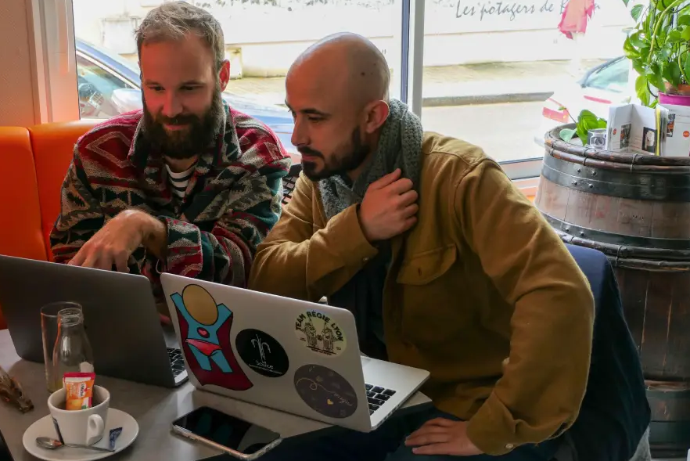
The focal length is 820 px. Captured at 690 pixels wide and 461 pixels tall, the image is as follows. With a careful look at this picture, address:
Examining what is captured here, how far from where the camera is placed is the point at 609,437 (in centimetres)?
148

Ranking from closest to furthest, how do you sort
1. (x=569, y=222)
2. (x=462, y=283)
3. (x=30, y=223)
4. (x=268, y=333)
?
(x=268, y=333) < (x=462, y=283) < (x=30, y=223) < (x=569, y=222)

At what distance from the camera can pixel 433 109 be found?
3039 millimetres

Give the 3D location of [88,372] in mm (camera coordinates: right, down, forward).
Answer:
(-377, 208, 1194)

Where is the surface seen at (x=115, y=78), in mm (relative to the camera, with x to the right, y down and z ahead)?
(-688, -455, 2428)

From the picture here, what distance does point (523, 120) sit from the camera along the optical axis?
129 inches

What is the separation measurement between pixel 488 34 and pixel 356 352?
2246mm

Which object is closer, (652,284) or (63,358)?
(63,358)

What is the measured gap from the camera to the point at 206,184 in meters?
1.75

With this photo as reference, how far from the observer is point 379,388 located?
129cm

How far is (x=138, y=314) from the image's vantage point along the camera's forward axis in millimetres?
1246

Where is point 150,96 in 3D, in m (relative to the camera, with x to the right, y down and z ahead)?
(-0.40, -0.28, 1.68)

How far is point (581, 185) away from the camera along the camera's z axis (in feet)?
7.82

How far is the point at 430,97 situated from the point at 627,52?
695 millimetres

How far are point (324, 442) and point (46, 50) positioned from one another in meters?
1.35

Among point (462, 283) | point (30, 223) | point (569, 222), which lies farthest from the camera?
point (569, 222)

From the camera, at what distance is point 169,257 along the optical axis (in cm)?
159

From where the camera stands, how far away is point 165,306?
5.21ft

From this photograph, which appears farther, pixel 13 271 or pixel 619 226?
pixel 619 226

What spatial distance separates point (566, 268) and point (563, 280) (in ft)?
0.07

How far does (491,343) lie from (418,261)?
0.22m

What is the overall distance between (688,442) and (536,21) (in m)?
1.64

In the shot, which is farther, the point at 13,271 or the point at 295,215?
the point at 295,215
